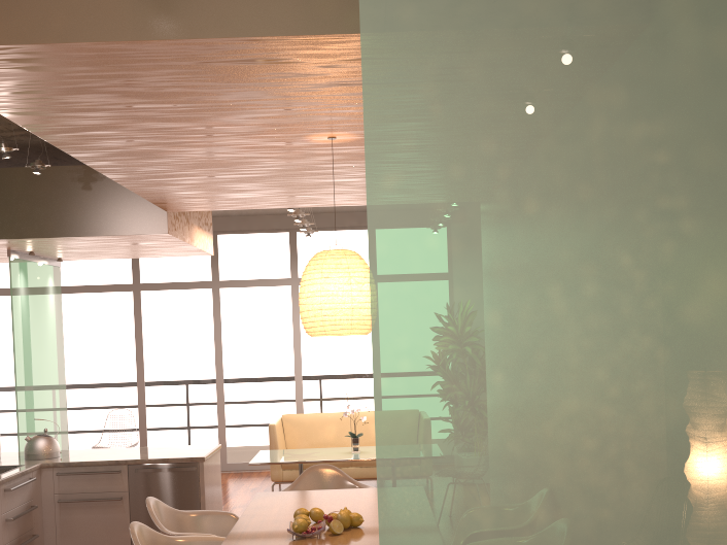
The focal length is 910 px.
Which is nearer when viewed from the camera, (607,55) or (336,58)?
(607,55)

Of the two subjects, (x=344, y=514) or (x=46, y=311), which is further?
(x=46, y=311)

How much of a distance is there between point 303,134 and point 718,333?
301cm

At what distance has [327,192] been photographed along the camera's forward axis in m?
6.67

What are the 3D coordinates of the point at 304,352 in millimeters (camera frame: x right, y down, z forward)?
(-768, 1044, 11757)

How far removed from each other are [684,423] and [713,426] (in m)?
0.07

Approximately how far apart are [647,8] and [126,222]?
5.91m

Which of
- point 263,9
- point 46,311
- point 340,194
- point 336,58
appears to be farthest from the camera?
point 46,311

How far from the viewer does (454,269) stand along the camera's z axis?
207 cm

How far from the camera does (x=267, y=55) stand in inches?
133

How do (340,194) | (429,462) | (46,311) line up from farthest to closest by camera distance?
1. (46,311)
2. (340,194)
3. (429,462)

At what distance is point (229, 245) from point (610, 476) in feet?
33.1

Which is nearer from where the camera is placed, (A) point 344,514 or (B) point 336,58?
(B) point 336,58

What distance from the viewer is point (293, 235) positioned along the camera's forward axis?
11.8 m

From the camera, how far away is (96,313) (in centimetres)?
1180

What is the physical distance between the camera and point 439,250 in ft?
6.81

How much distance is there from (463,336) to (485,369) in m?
0.09

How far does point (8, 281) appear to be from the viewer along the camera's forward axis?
11836mm

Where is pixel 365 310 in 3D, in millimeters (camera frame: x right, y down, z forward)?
(8, 196, 4629)

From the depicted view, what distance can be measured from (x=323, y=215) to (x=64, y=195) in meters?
4.77

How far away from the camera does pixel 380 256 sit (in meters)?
2.08

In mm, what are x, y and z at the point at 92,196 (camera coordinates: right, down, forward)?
(-2183, -605, 7448)

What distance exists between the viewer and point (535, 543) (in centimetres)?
203
